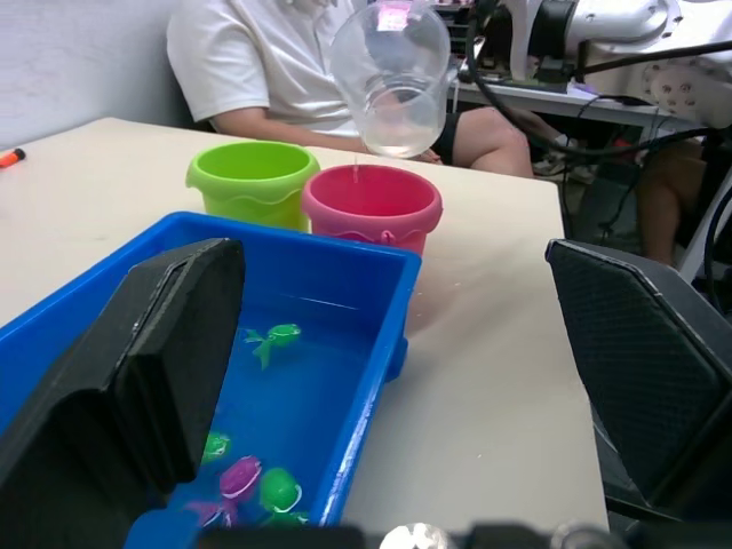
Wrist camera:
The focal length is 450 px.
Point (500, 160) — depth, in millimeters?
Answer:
873 mm
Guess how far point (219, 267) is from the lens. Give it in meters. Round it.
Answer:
0.08 m
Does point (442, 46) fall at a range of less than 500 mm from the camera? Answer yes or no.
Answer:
Yes
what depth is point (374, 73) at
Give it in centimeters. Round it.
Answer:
34 cm
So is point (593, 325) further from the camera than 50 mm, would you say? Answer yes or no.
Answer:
Yes
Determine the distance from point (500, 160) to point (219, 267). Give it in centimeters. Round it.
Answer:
88 cm
